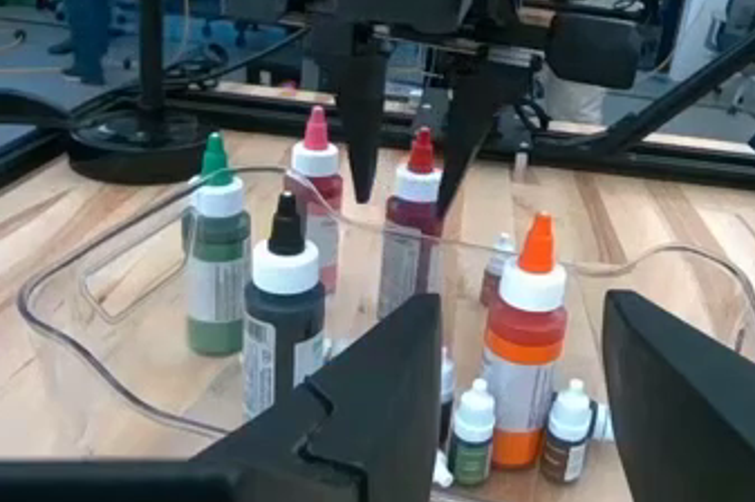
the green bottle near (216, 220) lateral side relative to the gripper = Left
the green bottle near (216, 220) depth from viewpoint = 366 millimetres
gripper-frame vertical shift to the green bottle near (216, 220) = 78 millimetres down
